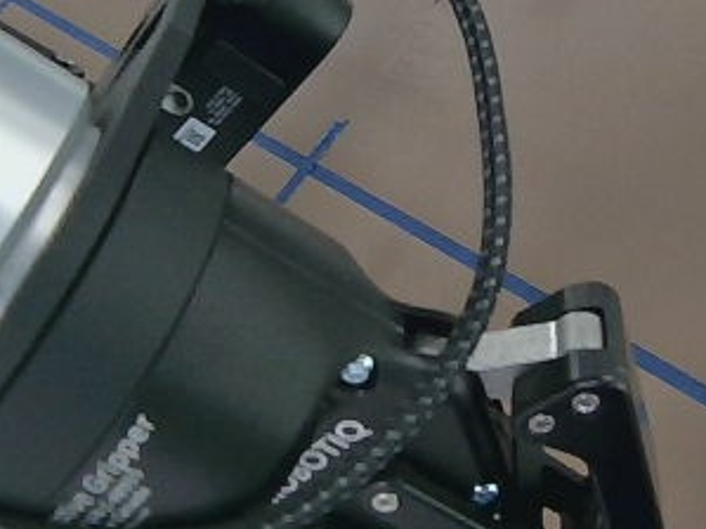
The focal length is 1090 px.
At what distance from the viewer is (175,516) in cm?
21.1

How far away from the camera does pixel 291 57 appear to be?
0.296 meters

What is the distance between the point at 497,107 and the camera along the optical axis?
0.756 feet

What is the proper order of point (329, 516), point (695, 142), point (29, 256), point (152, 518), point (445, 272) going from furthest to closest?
point (445, 272) → point (695, 142) → point (329, 516) → point (152, 518) → point (29, 256)

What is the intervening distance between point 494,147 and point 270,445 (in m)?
0.074

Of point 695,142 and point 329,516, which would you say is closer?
point 329,516

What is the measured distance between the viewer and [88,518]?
0.206 meters

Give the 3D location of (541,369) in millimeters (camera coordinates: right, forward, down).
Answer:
(40, 233, 23)

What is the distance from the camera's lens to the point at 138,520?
209 mm

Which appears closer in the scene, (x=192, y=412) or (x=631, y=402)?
(x=192, y=412)

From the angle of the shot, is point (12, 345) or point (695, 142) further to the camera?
point (695, 142)

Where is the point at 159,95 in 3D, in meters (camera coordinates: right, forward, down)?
(-0.035, 0.200, -0.031)

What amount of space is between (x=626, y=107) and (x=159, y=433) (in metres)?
0.504

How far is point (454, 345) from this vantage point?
0.211 meters

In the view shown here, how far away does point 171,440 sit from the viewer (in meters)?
0.204

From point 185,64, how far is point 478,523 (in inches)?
5.72

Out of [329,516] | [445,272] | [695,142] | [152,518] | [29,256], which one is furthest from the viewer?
[445,272]

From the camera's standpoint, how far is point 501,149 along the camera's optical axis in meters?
0.224

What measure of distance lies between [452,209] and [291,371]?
1.553 feet

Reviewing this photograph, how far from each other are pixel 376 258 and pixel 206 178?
18.72 inches

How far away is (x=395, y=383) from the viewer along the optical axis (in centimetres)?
21.3

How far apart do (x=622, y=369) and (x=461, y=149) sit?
1.555ft

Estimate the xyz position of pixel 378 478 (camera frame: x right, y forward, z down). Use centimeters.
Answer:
(0.6, 23.3, 4.5)
